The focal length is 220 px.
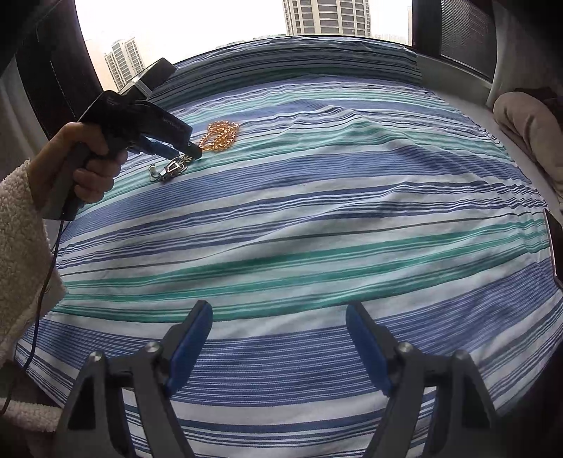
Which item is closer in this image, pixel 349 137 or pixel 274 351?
pixel 274 351

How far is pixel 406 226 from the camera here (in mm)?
177

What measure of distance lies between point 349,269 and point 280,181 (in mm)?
122

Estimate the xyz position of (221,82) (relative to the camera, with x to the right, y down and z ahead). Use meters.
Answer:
(-0.164, -0.464, 0.482)

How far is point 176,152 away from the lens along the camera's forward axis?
27.7 centimetres

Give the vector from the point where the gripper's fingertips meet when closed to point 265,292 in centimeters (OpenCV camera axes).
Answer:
(-1.0, 0.1, 3.4)

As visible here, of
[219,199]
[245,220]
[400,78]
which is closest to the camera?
[245,220]

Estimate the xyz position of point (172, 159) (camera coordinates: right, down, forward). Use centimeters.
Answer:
(-16.0, -12.8, 28.2)

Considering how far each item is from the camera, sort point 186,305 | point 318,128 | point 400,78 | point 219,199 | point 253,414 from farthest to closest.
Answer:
1. point 400,78
2. point 318,128
3. point 219,199
4. point 186,305
5. point 253,414

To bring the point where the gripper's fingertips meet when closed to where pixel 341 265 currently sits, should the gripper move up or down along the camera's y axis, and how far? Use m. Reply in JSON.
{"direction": "up", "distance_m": 0.019}

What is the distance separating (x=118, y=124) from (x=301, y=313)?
235 millimetres

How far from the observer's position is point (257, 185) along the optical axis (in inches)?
9.04

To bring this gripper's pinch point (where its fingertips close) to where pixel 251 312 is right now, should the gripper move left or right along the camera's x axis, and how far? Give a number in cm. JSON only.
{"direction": "left", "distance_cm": 2.1}

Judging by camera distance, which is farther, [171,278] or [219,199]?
[219,199]

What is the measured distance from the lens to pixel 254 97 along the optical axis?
16.28 inches

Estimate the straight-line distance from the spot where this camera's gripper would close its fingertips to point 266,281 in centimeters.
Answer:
4.1

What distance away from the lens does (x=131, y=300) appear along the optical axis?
17.4 cm

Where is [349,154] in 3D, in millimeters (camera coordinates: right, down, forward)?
(90, -112, 244)

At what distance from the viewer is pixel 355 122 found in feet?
0.90

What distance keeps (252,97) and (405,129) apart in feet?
1.11

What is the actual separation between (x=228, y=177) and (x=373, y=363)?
0.795ft

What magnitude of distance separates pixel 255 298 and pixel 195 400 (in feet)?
0.31

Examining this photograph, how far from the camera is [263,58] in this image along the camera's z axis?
17.30 inches

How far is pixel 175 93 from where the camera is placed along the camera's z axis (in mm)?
481

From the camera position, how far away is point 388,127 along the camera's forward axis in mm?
275

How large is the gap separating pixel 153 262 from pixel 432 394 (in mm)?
274

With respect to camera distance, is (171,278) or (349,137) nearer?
(171,278)
